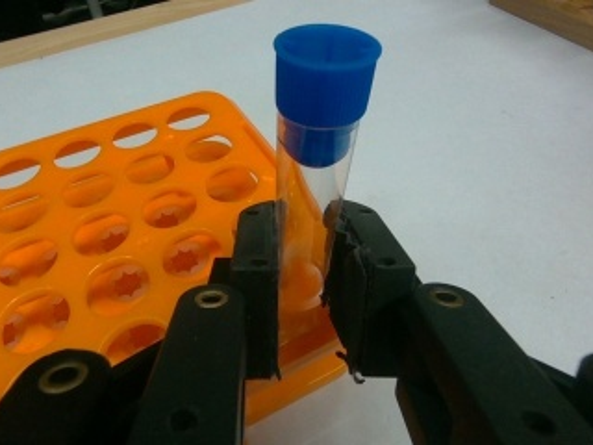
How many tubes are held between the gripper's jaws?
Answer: Just one.
Distance, point (x=41, y=316) to the blue cap at (x=321, y=139)?
Answer: 9.7 cm
Which is closest to the camera between point (x=416, y=180) and point (x=345, y=332)?
Answer: point (x=345, y=332)
Of point (x=41, y=316) and the blue cap at (x=321, y=139), which one is farther from the camera?
Answer: point (x=41, y=316)
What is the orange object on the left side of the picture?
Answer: It is a plastic rack with round holes for holding tubes.
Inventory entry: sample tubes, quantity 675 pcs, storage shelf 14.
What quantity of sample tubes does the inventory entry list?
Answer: The entry lists 675 pcs of sample tubes.
Where along the depth axis is point (x=138, y=368), counting from the camera?
Answer: 6.6 cm
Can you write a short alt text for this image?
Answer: A black gripper holds a clear, blue-capped tube beside an orange rack on a white surface.
